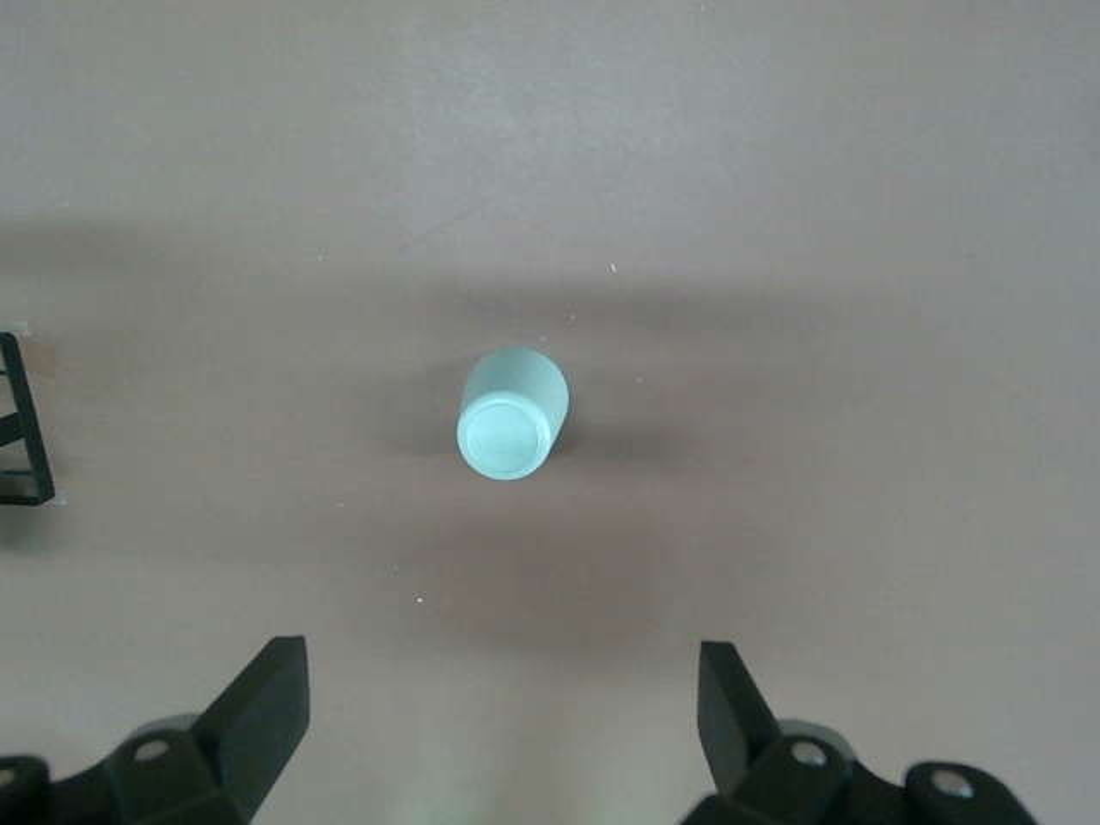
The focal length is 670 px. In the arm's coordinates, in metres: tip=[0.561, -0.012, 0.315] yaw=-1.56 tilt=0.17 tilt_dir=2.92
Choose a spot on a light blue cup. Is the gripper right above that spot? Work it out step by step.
Light blue cup: at (518, 394)
Spot straight below the gripper: (549, 389)
Error right in the picture ~ -0.018 m
Error up in the picture ~ 0.005 m
Picture right, in the arm's axes = (cos(yaw), sin(yaw)) = (cos(-1.56), sin(-1.56)) = (0.011, -1.000)
Picture up, in the arm's axes = (-sin(yaw), cos(yaw)) = (1.000, 0.011)
Move = error right * picture right + error up * picture up = -0.018 * (0.011, -1.000) + 0.005 * (1.000, 0.011) = (0.005, 0.018) m
Goal = tip + move = (0.561, -0.012) + (0.005, 0.018) = (0.566, 0.006) m
Length of the move = sqrt(0.005**2 + 0.018**2) = 0.019 m
Lined up (within 0.02 m)? 0.019 < 0.02, so yes
